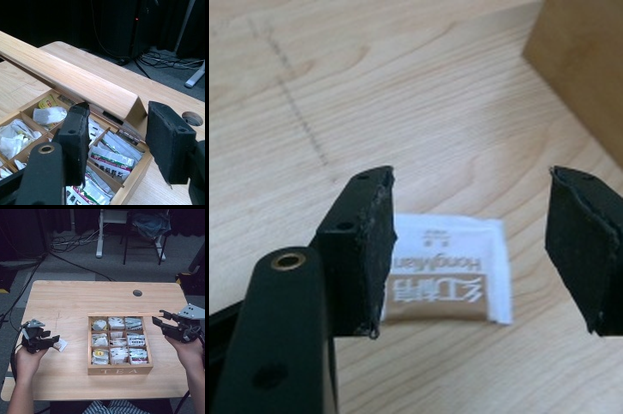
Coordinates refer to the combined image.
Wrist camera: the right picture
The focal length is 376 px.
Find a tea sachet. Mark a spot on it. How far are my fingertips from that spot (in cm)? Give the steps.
Where the fingertips would meet: at (464, 190), depth ~ 10.8 cm
Tea sachet: at (444, 273), depth ~ 17.0 cm
Forward = object depth - fingertip depth = 17.0 - 10.8 = 6.2 cm
Right of the fingertips ~ -0.6 cm
Down from the fingertips ~ 3.5 cm
Total distance = sqrt(forward**2 + right**2 + down**2) = sqrt(6.2**2 + (-0.6)**2 + 3.5**2) = 7.1 cm
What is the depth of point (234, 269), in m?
0.15
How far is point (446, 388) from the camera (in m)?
0.15
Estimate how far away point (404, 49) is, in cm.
22.8
